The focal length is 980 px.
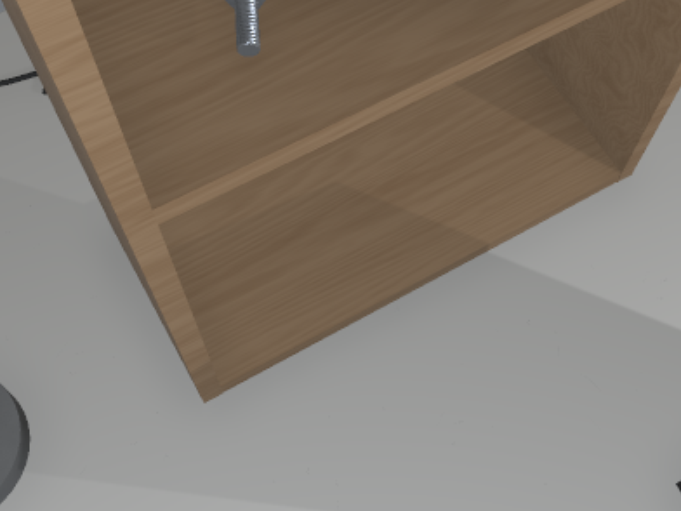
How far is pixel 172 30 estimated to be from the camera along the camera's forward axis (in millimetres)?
507

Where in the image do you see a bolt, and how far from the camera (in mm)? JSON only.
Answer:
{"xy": [245, 9], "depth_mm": 495}

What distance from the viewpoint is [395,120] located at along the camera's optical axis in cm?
82.3

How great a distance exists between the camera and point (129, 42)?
1.654 feet

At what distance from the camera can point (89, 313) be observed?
769 millimetres

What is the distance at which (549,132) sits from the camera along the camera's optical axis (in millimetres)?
818

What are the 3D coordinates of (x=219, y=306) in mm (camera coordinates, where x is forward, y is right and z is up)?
(755, -92, -39)

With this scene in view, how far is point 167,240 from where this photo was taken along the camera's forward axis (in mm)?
777

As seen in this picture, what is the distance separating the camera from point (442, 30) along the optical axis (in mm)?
508

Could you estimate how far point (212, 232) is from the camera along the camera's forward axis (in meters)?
0.780
